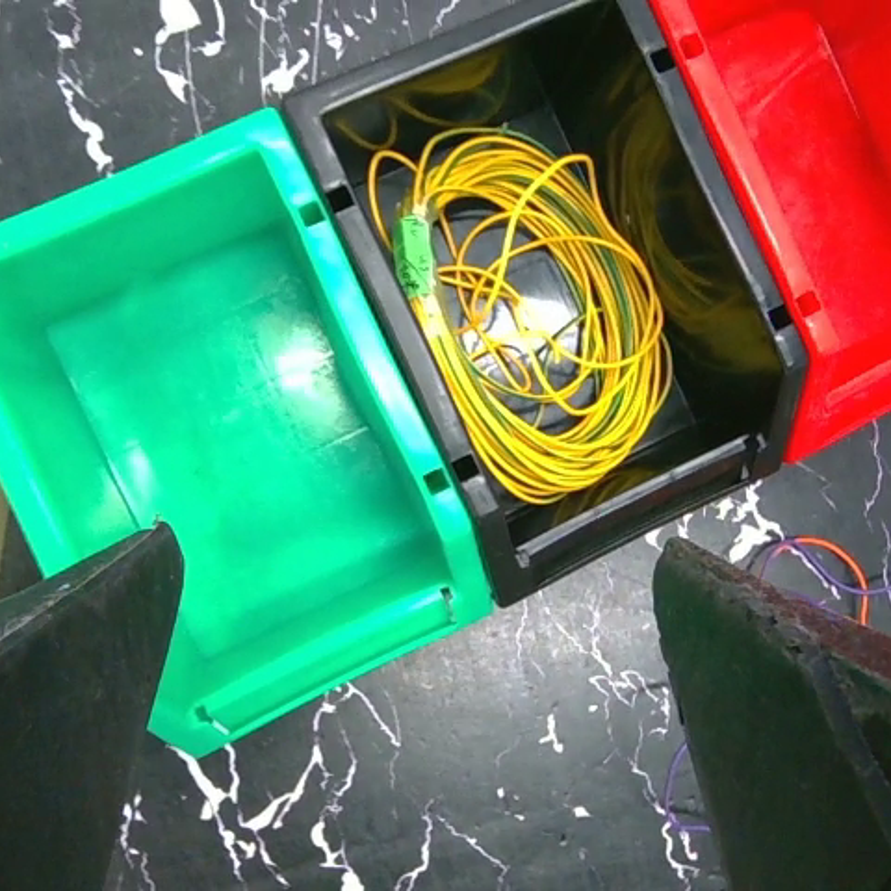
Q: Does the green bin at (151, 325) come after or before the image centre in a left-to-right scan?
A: Before
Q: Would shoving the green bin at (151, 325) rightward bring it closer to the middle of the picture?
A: Yes
